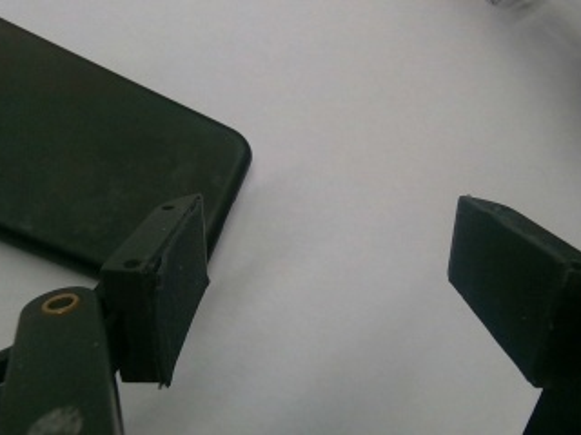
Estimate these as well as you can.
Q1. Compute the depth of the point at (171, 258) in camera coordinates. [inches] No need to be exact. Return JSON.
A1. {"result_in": 3}

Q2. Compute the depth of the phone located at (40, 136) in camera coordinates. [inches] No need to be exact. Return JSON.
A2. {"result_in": 5}

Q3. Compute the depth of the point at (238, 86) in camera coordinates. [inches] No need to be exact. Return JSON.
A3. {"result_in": 8}

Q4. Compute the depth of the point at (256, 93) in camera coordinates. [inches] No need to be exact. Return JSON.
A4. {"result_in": 8}

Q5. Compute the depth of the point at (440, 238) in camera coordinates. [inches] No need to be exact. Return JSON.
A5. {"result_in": 8}

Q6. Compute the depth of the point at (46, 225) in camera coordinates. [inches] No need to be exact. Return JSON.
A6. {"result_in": 5}

